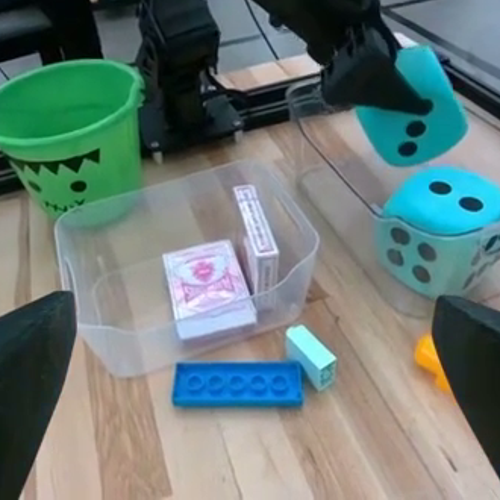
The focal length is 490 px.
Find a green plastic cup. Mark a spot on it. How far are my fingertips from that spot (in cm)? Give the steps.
Where the fingertips would meet: pixel (257, 312), depth ≈ 10.9 cm
Green plastic cup: pixel (56, 118), depth ≈ 56.5 cm
Forward = object depth - fingertip depth = 56.5 - 10.9 = 45.6 cm
Right of the fingertips ≈ -18.6 cm
Down from the fingertips ≈ -14.4 cm
Distance = sqrt(forward^2 + right^2 + down^2) = sqrt(45.6^2 + (-18.6)^2 + (-14.4)^2) = 51.3 cm
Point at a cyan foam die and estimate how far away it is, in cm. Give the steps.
Pixel: (447, 202)
Edge pixels: (404, 282), (482, 178)
Span in pixels = sqrt((482 - 404)^2 + (282 - 178)^2) = 130 px
True span ≈ 10.7 cm
Distance = focal length * true span / span in pixels = 490 * 10.7 / 130 = 40.3 cm
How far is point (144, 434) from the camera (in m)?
0.364
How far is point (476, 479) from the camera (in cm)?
31.7
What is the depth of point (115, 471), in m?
0.345
